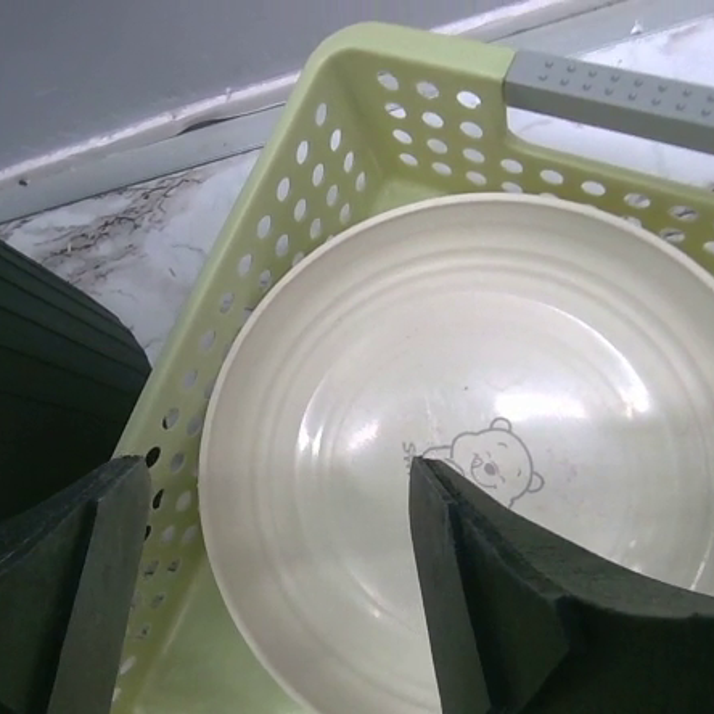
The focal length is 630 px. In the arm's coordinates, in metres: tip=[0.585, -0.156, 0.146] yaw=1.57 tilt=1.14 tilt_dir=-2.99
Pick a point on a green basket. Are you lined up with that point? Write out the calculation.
Green basket: pixel (394, 119)
Spot straight below the gripper: (376, 504)
Error right in the picture ≈ 0.021 m
Error up in the picture ≈ 0.138 m
Picture right, in the arm's axes = (cos(yaw), sin(yaw)) = (cos(1.57), sin(1.57)) = (0.001, 1.000)
Picture up, in the arm's axes = (-sin(yaw), cos(yaw)) = (-1.000, 0.001)
Move = error right * picture right + error up * picture up = 0.021 * (0.001, 1.000) + 0.138 * (-1.000, 0.001) = (-0.138, 0.021) m
New position = tip + move = (0.585, -0.156) + (-0.138, 0.021) = (0.447, -0.135) m
Distance to move = sqrt((-0.138)^2 + 0.021^2) = 0.140 m
Lined up (within 0.02 m)? 0.140 >= 0.02, so no
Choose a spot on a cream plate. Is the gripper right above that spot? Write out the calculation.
Cream plate: pixel (528, 341)
Spot straight below the gripper: (376, 504)
Error right in the picture ≈ 0.062 m
Error up in the picture ≈ 0.059 m
Picture right, in the arm's axes = (cos(yaw), sin(yaw)) = (cos(1.57), sin(1.57)) = (0.001, 1.000)
Picture up, in the arm's axes = (-sin(yaw), cos(yaw)) = (-1.000, 0.001)
Move = error right * picture right + error up * picture up = 0.062 * (0.001, 1.000) + 0.059 * (-1.000, 0.001) = (-0.059, 0.062) m
New position = tip + move = (0.585, -0.156) + (-0.059, 0.062) = (0.526, -0.094) m
Distance to move = sqrt((-0.059)^2 + 0.062^2) = 0.086 m
Lined up (within 0.02 m)? 0.086 >= 0.02, so no
